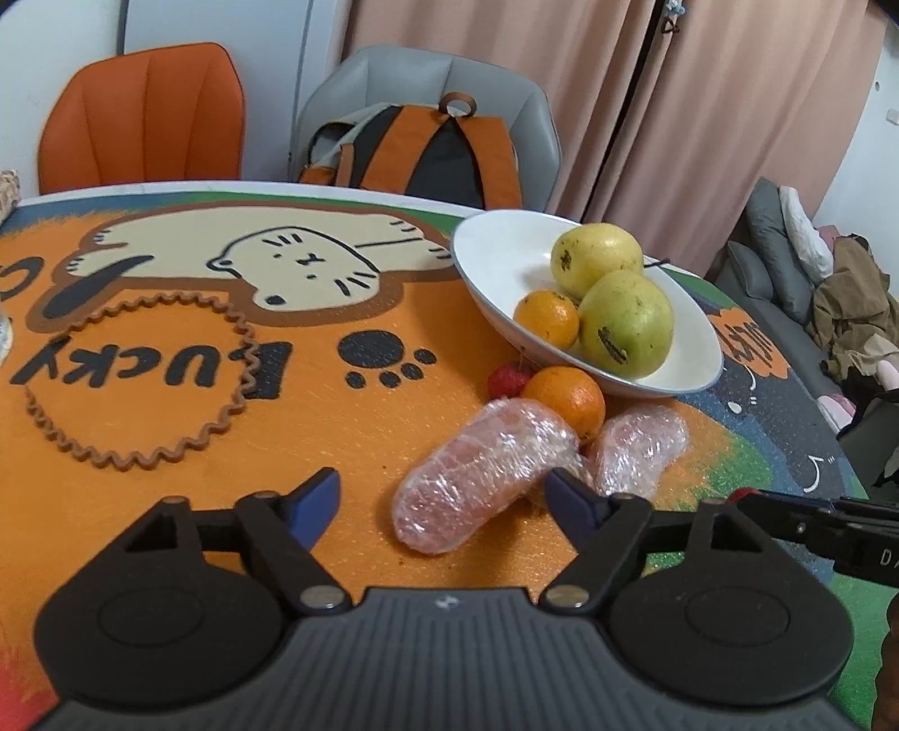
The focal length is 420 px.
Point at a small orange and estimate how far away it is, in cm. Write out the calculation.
Location: (548, 313)
Edges: (523, 298), (578, 333)
Apparent size = √((578 - 523)² + (333 - 298)²) = 65 px
True size ≈ 3.6 cm
Depth = focal length × true size / apparent size = 420 × 3.6 / 65 = 23.3 cm
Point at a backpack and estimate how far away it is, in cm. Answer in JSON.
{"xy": [435, 153], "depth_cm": 58.7}
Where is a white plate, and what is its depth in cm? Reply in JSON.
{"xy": [500, 249], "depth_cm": 29.7}
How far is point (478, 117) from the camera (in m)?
0.608
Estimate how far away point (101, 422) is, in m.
0.147
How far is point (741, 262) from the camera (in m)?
1.548
